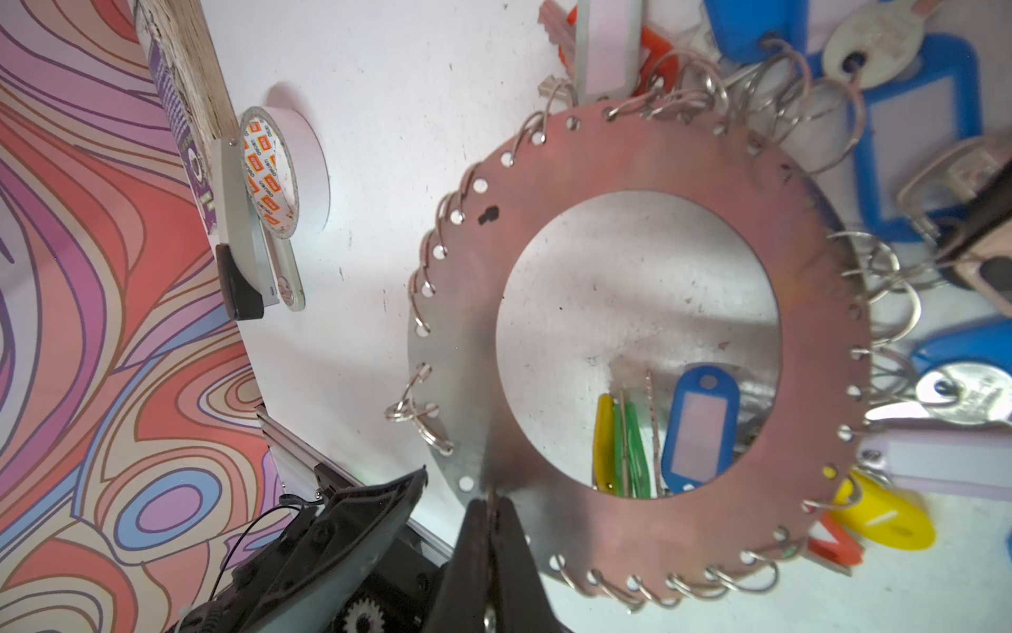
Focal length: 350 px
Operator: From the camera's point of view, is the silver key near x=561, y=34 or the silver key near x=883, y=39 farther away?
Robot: silver key near x=561, y=34
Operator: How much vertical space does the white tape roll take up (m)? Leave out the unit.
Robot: 0.025
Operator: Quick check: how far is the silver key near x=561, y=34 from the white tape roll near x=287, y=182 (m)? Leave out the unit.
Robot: 0.254
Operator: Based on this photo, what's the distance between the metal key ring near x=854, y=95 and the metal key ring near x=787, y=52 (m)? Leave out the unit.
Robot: 0.021
